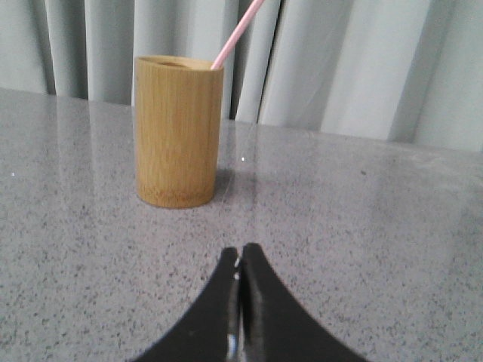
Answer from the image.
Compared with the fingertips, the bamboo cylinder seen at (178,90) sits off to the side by 0.054 m to the left.
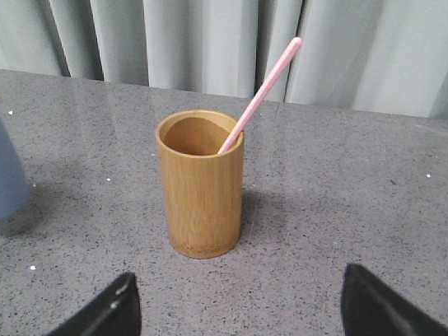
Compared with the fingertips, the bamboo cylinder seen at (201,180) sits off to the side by 0.036 m to the left.
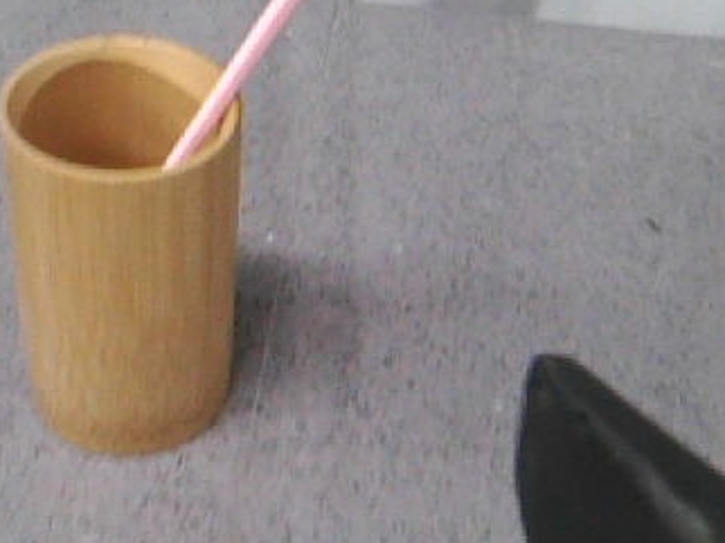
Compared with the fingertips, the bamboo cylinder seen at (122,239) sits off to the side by 0.038 m to the left.
